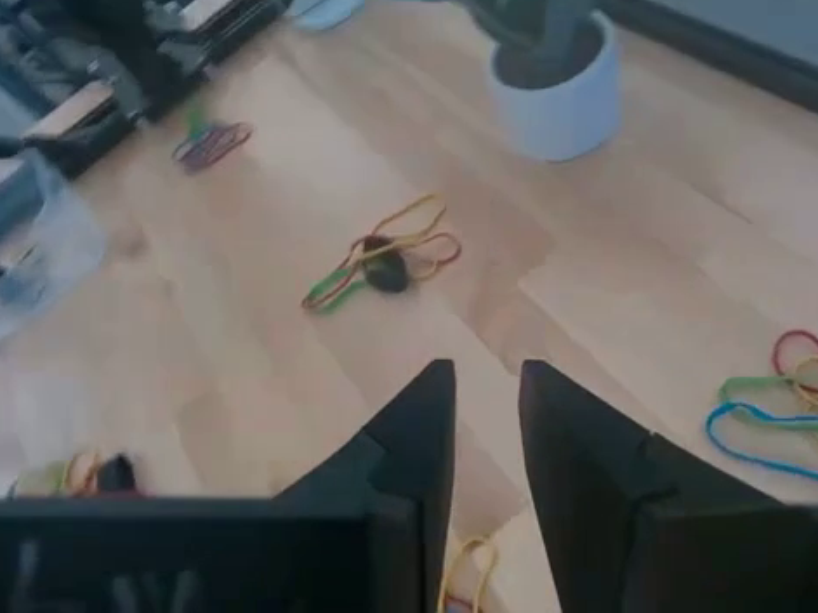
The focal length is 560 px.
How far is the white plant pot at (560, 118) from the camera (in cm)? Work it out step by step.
True span ≈ 9.5 cm
Edge pixels: (499, 117), (619, 72)
Span in the image = √((619 - 499)² + (117 - 72)²) = 128 px
Depth = focal length · true span / span in the image = 560 · 9.5 / 128 = 41.6 cm
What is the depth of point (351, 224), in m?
0.505
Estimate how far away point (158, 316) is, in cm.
53.4
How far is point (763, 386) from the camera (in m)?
0.330
